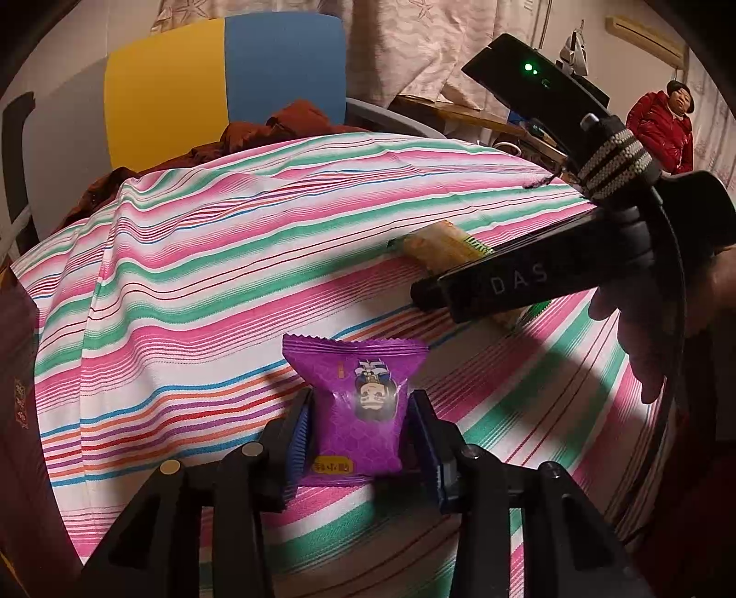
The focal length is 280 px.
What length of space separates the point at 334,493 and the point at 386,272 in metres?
0.13

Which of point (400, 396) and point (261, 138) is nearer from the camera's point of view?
point (400, 396)

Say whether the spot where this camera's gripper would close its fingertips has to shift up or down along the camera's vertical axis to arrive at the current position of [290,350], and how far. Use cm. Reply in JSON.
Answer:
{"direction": "up", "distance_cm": 2.4}

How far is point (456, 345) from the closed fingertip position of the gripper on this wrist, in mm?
60

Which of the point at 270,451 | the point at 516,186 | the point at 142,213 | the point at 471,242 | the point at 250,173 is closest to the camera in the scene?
the point at 270,451

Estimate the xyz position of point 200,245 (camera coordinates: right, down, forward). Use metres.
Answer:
(-0.119, -0.056, 0.179)

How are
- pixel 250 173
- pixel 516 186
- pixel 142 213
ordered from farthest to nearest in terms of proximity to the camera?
pixel 516 186 → pixel 250 173 → pixel 142 213

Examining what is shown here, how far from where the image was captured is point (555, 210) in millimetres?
321

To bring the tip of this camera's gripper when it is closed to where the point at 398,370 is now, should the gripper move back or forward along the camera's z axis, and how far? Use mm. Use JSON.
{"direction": "back", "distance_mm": 33}

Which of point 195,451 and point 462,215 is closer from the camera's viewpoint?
point 195,451

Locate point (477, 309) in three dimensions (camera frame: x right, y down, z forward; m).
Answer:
(0.046, -0.005, 0.108)

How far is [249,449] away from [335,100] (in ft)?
3.12

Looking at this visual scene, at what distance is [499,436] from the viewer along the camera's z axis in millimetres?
116

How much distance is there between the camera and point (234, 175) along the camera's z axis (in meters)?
0.24

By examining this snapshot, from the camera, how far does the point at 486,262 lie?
0.322ft

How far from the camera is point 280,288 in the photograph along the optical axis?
16.3 cm

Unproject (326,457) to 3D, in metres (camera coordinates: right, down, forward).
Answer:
(-0.012, 0.045, 0.086)

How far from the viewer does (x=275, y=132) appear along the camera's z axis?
1.102ft

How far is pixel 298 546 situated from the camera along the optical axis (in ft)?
0.26

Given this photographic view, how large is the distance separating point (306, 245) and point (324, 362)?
0.12 m

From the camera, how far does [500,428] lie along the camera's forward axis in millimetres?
119

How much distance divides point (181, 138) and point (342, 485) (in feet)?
2.85

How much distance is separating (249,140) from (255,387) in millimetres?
443

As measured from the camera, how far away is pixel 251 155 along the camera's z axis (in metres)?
0.29

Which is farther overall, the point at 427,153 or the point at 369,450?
the point at 427,153

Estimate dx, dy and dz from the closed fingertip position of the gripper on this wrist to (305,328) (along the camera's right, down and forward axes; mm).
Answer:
(-29, -31, 16)

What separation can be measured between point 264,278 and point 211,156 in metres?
0.54
